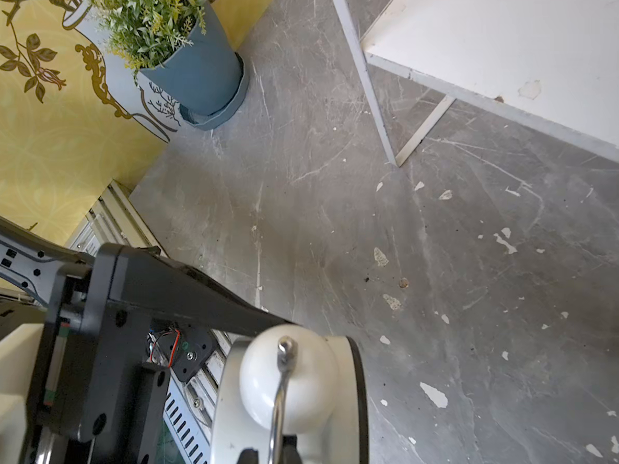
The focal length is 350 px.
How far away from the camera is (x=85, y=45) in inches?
20.91

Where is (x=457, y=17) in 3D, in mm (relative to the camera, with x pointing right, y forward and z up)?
(99, 275, 137)

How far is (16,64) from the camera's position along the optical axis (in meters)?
0.48

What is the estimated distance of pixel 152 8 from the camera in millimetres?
459

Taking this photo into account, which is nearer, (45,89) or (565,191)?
(565,191)

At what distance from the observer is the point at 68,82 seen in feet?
1.76

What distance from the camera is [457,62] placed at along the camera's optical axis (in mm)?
262

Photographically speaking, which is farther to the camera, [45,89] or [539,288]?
[45,89]

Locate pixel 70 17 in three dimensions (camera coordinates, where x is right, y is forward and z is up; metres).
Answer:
(-0.355, 0.504, 0.295)

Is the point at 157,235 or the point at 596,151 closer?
the point at 596,151

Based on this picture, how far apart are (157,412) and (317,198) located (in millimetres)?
342

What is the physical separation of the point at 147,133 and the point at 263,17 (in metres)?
0.28

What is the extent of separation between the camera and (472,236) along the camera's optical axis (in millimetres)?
376

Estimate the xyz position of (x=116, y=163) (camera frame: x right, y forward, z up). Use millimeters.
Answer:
(-373, 649, 123)

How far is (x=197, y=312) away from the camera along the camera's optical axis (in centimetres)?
12.6

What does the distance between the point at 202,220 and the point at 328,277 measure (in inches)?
8.76

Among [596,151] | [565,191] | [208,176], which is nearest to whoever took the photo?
[596,151]

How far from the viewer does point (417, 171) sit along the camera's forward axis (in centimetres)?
42.3

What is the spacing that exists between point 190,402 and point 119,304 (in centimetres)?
34.7

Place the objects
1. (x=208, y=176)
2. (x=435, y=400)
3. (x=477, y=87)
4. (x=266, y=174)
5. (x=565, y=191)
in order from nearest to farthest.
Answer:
(x=477, y=87)
(x=435, y=400)
(x=565, y=191)
(x=266, y=174)
(x=208, y=176)

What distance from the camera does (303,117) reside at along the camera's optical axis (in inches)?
20.37

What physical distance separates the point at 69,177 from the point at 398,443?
0.65m

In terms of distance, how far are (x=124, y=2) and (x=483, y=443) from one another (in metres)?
0.64
